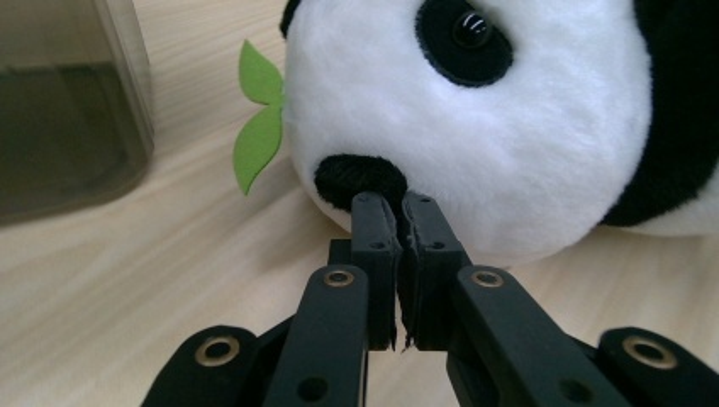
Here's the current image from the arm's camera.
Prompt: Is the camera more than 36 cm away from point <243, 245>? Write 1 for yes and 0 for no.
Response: 0

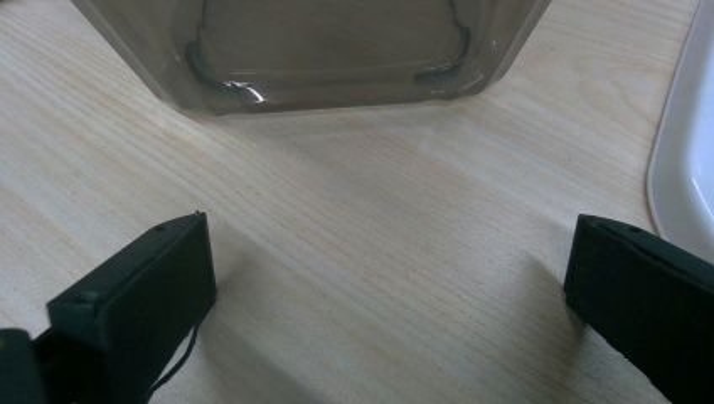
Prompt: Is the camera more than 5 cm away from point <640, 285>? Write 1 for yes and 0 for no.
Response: 1

